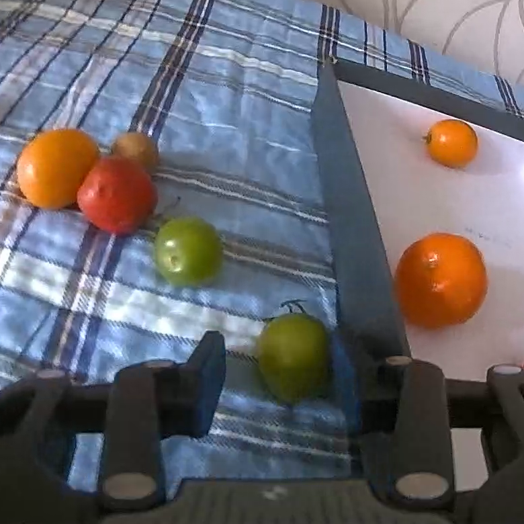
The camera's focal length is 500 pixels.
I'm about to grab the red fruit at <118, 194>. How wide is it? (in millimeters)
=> Roughly 29 millimeters
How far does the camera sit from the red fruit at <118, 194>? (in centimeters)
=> Roughly 18.3 centimeters
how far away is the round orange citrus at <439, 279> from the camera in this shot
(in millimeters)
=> Roughly 185 millimeters
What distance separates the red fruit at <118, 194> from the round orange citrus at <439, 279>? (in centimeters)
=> Roughly 12.7 centimeters
